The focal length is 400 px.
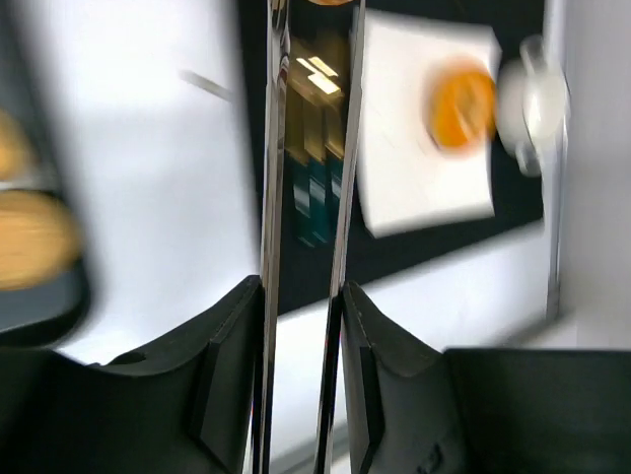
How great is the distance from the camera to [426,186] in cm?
46.8

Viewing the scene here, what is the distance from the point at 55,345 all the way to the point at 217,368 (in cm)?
27.3

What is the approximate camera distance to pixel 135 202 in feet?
1.033

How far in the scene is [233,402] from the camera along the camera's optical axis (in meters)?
0.104

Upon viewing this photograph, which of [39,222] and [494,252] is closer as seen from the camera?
[39,222]

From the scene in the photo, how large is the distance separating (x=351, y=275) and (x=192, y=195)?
18.9 centimetres

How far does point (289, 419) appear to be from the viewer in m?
0.432

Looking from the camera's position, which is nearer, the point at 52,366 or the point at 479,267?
the point at 52,366

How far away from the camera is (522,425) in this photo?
0.030 meters

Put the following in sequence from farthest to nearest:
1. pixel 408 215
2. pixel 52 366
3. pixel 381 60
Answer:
1. pixel 408 215
2. pixel 381 60
3. pixel 52 366

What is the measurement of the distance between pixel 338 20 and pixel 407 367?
1.250 feet

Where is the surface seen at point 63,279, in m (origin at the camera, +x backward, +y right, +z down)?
(-0.295, -0.188, 0.032)

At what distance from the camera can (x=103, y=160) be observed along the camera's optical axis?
29.9 centimetres

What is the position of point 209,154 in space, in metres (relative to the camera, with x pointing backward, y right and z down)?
(-0.340, -0.090, -0.070)

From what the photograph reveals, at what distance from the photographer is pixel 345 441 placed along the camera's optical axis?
478 mm

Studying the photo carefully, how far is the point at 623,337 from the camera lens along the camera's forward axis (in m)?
0.666

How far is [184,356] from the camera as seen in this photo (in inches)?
2.97

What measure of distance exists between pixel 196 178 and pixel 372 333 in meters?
0.281

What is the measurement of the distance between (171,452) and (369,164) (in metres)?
0.374

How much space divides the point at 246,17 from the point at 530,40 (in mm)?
419

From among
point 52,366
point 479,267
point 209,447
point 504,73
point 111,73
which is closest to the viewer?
point 52,366

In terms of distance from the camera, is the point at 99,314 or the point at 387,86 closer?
the point at 99,314

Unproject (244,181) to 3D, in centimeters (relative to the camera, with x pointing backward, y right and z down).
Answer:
(-36.0, -6.4, -5.0)
